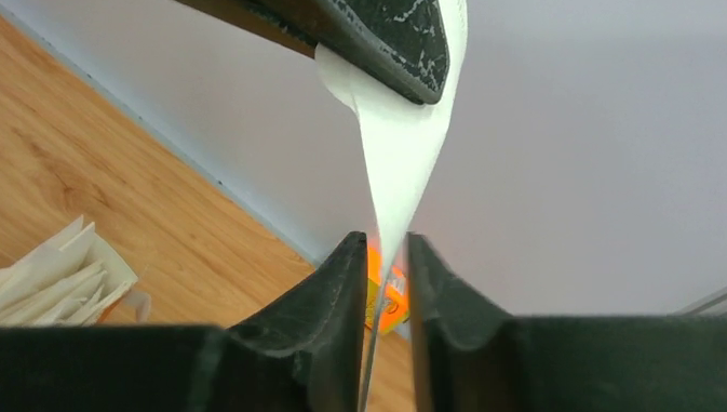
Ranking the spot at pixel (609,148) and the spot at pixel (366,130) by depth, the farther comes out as the spot at pixel (609,148).
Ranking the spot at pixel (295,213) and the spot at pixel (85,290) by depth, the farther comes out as the spot at pixel (295,213).
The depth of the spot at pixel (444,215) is 0.662 metres.
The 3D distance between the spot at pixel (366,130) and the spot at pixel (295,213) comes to 0.626 metres.
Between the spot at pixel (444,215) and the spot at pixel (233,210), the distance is 0.301 metres.
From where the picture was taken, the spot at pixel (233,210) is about 0.673 metres away.
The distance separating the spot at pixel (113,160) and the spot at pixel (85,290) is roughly 0.280 metres.
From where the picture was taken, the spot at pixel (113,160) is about 0.585 metres away.
